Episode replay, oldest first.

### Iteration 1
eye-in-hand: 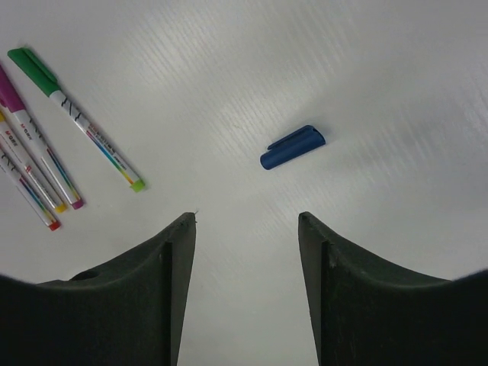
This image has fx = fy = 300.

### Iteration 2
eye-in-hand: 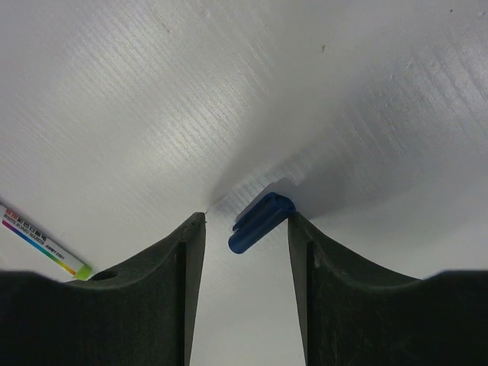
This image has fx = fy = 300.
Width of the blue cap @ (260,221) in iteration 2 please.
1.4 centimeters
